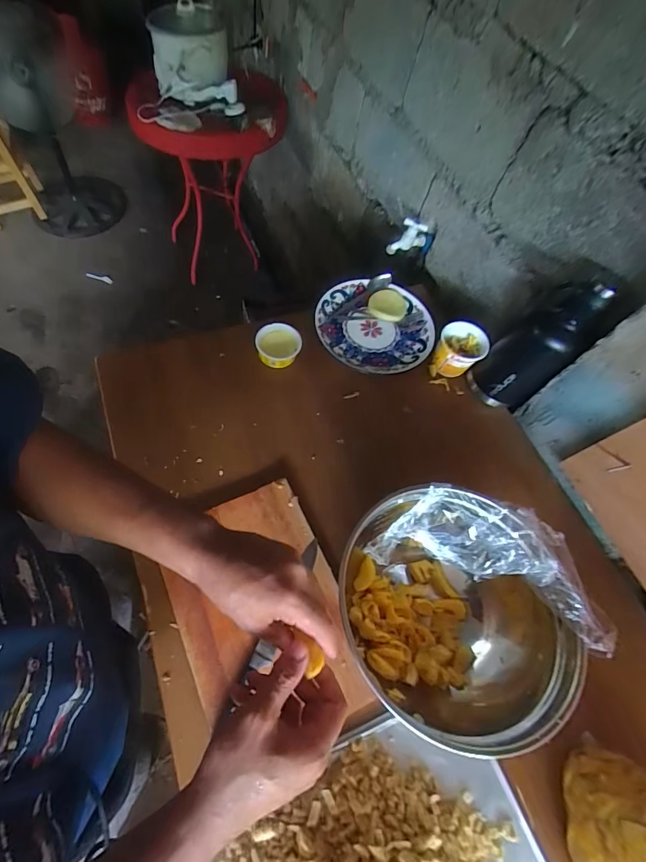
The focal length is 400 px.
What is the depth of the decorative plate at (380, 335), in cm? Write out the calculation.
Edge pixels: (314, 328), (435, 328)
Physical span ≈ 27.5 cm
Span in pixels = 435 − 314 = 121 px
Distance from the camera = focal length × physical span / span in pixels = 400 × 27.5 / 121 = 90.9 cm
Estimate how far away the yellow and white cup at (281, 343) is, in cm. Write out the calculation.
Edge pixels: (255, 345), (302, 345)
Physical span ≈ 10.2 cm
Span in pixels = 302 − 255 = 47 px
Distance from the camera = focal length × physical span / span in pixels = 400 × 10.2 / 47 = 86.8 cm
